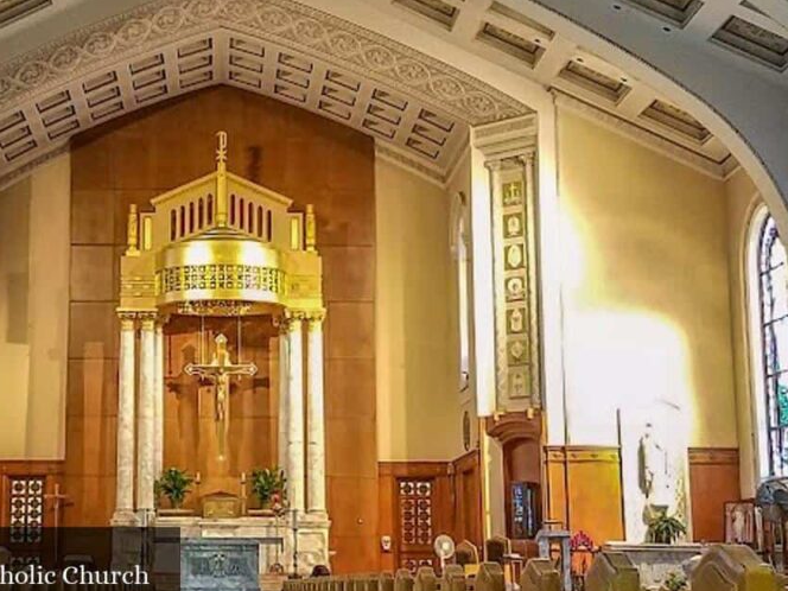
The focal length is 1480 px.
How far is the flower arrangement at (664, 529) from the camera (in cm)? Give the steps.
Edges: (647, 530), (686, 530)
Real size: about 40.7 cm
Size in pixels = 686 - 647 = 39 px
Depth = focal length * real size / size in pixels = 1480 * 40.7 / 39 = 1544.5 cm
